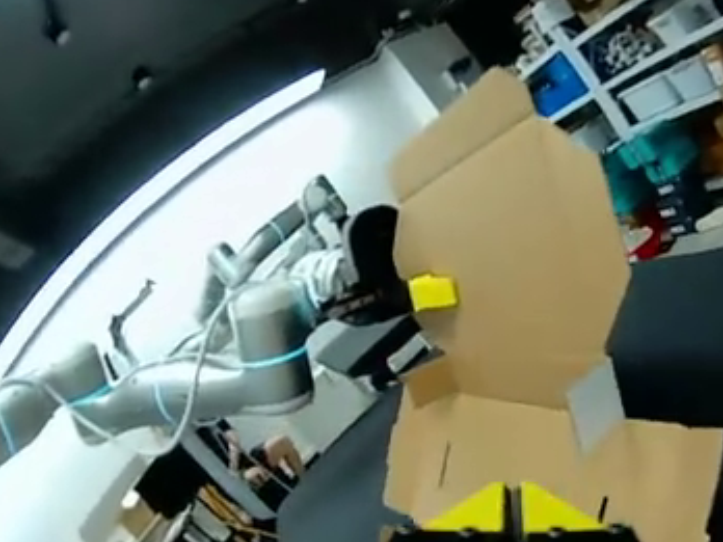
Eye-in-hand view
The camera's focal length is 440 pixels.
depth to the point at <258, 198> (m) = 3.36
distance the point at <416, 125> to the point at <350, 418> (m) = 2.53
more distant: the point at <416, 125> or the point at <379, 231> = point at <416, 125>
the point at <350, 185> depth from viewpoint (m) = 3.56
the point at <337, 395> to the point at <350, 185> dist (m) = 1.66
